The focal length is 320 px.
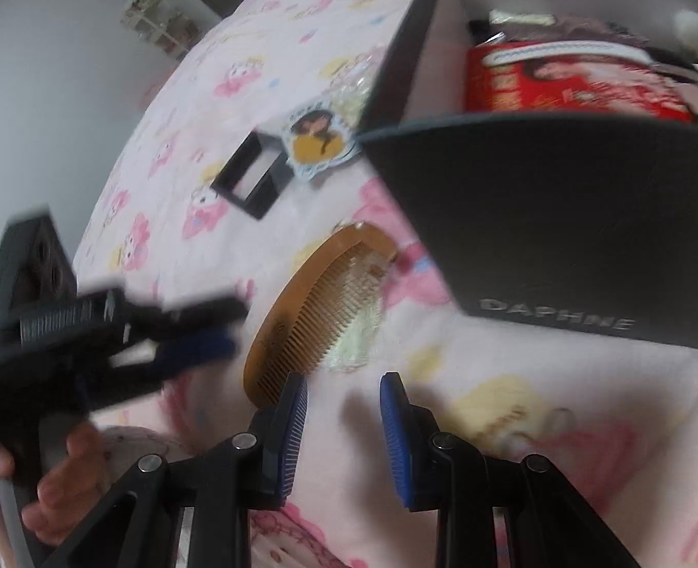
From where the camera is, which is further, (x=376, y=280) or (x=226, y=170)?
(x=226, y=170)

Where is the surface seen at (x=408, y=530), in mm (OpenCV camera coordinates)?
(28, 111, 110)

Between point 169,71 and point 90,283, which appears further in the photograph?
point 169,71

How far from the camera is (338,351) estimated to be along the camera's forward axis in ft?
0.55

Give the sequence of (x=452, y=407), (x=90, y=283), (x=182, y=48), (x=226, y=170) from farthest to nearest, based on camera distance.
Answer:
(x=182, y=48) → (x=90, y=283) → (x=226, y=170) → (x=452, y=407)

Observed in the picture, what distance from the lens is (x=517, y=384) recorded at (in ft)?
0.37

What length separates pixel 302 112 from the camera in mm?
259

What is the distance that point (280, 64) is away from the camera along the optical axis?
345mm

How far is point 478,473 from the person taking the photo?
6.3 centimetres

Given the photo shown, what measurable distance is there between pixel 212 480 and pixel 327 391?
0.10m

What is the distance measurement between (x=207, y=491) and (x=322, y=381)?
0.11m

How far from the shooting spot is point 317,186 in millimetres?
222

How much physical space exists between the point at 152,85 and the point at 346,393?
2.49 meters

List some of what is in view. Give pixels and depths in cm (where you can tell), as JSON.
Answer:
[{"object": "wooden comb", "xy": [315, 306]}, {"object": "red packet", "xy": [566, 84]}, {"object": "black DAPHNE box", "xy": [577, 214]}, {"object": "pale tassel", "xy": [360, 321], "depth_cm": 16.6}, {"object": "cartoon sticker pack", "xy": [318, 141]}]

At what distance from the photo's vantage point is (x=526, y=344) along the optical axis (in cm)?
12.0

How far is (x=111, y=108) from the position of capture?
55.66 inches

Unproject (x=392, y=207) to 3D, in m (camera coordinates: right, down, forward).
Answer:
(0.026, -0.046, 0.186)

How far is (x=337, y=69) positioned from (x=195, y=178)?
20.6cm
